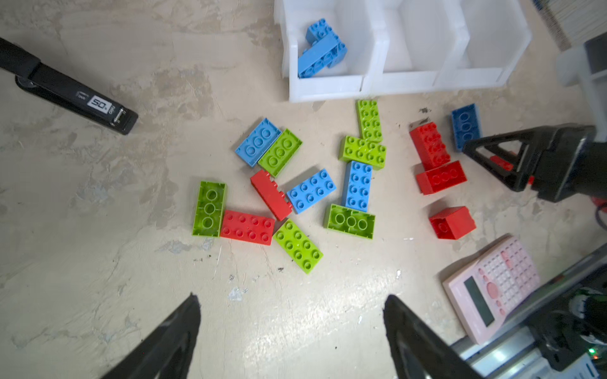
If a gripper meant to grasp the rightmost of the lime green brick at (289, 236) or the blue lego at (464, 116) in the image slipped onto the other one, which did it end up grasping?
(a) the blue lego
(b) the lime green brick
(b) the lime green brick
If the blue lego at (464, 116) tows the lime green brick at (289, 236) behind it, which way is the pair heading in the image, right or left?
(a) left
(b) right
(b) right
